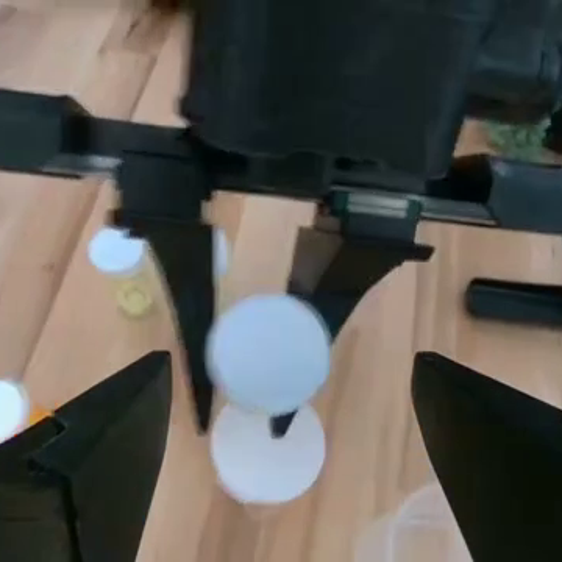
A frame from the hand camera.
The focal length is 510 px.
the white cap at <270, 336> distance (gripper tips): 0.010 m.
